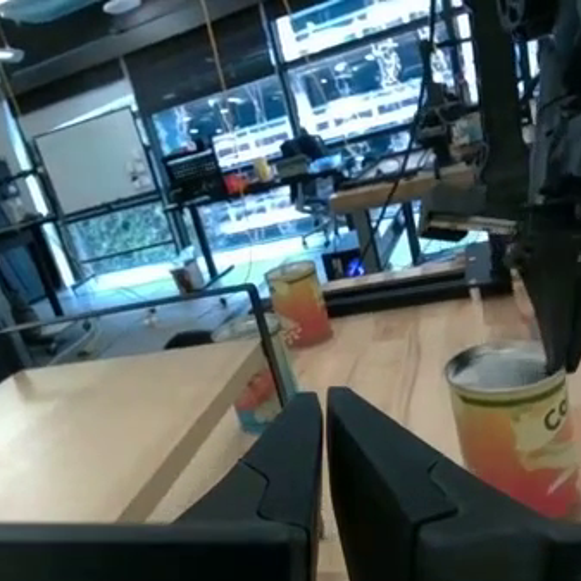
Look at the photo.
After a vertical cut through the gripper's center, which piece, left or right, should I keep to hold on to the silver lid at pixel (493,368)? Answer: right
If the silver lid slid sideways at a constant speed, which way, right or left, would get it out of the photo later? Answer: left
